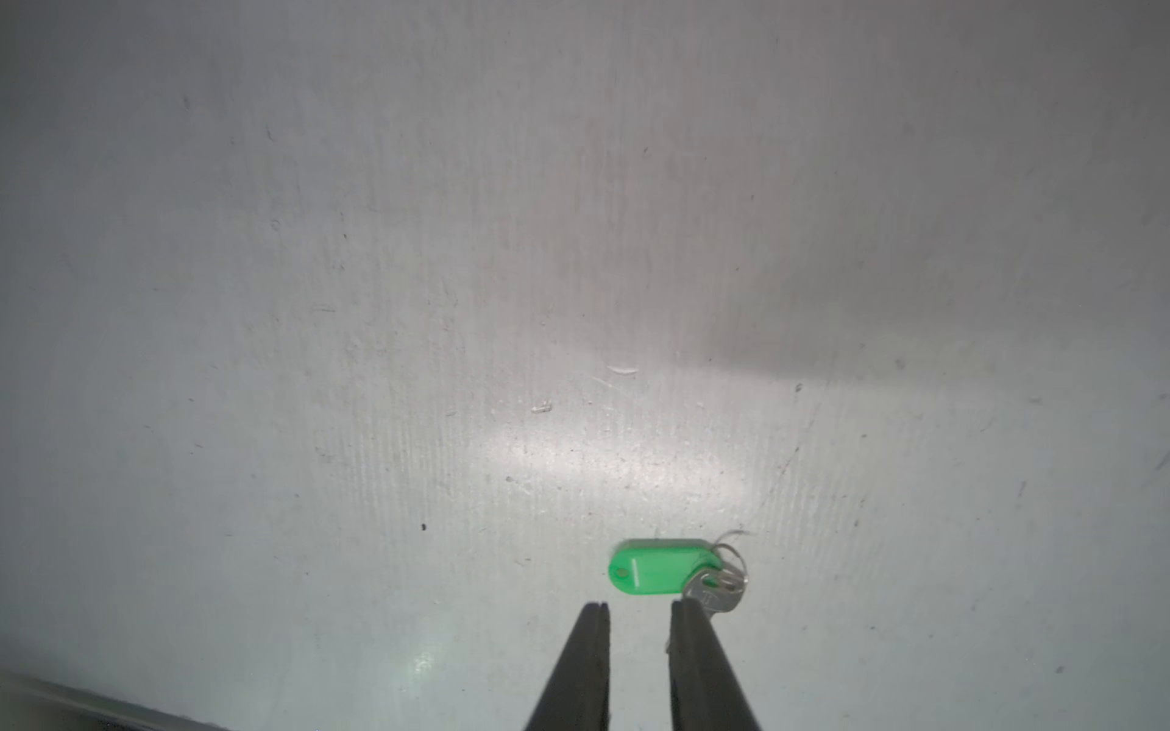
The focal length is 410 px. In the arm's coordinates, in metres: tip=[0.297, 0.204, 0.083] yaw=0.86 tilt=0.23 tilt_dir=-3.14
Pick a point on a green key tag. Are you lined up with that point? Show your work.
Green key tag: pixel (652, 567)
Where the gripper would land: (647, 469)
Offset right in the image ≈ 0.003 m
Offset up in the image ≈ -0.039 m
Image right, in the arm's axes = (cos(yaw), sin(yaw)) = (cos(0.86), sin(0.86)) = (0.652, 0.758)
Image up, in the arm's axes = (-sin(yaw), cos(yaw)) = (-0.758, 0.652)
Move = offset right · image right + offset up · image up = 0.003 · (0.652, 0.758) + (-0.039) · (-0.758, 0.652) = (0.032, -0.023) m
New position = tip + move = (0.297, 0.204) + (0.032, -0.023) = (0.329, 0.181) m
Length of the move = √(0.032² + (-0.023)²) = 0.039 m
Lined up (within 0.02 m)? 0.039 ≥ 0.02, so no
